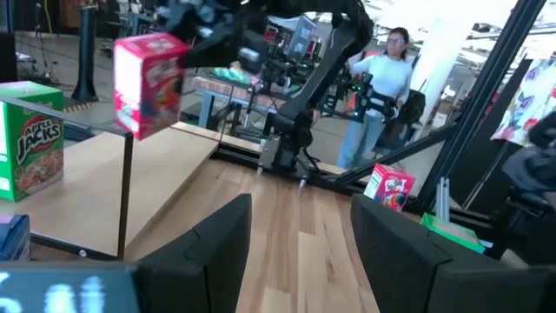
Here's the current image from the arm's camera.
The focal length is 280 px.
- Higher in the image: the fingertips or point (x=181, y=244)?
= the fingertips
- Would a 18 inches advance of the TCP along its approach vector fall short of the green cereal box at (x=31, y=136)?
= nope
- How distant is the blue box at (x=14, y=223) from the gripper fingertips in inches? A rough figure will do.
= 9
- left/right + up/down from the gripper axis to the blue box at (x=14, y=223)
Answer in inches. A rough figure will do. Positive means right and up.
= (-8, -2)
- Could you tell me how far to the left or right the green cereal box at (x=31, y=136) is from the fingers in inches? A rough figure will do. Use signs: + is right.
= -11
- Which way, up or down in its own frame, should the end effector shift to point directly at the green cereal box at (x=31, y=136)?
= down
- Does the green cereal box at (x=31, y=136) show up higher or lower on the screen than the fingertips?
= higher
